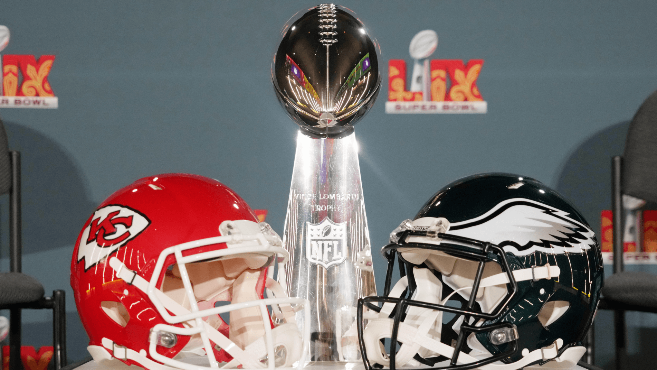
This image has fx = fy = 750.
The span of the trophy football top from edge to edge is 167 mm.
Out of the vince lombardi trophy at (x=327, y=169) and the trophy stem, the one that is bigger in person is the vince lombardi trophy.
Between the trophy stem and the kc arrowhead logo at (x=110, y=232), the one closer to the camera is the kc arrowhead logo.
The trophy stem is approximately 130 mm in width.
